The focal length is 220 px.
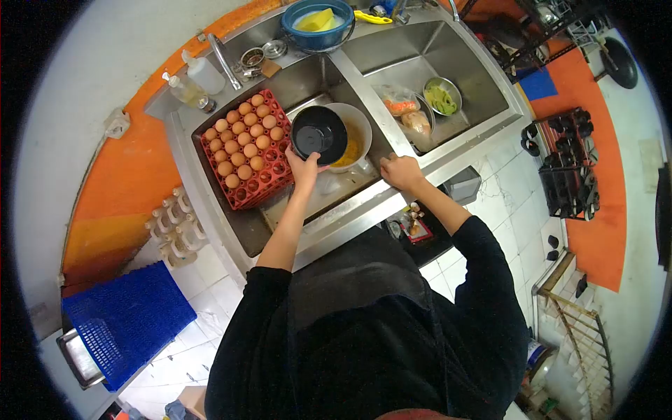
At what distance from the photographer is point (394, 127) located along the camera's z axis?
1.787 feet

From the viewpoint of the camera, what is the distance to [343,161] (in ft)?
2.682

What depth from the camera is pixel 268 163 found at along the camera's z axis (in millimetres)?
585

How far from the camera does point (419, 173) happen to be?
48.9 centimetres

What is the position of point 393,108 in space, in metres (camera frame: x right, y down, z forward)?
(0.172, -0.380, 0.680)

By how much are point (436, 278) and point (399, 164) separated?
1223 millimetres

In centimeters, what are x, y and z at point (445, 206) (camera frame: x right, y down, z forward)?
(21.4, -2.0, 42.3)

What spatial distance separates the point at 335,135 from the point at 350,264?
1.034 ft

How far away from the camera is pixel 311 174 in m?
0.453

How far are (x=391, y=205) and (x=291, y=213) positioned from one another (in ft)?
0.840

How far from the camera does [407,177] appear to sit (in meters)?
0.483

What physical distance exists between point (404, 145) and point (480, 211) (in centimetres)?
127.7

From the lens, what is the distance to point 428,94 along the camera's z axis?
799 millimetres

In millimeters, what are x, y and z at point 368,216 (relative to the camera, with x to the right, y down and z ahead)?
(63, 2, 546)

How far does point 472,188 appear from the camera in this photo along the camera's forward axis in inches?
50.52

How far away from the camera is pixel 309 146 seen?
52.0 cm
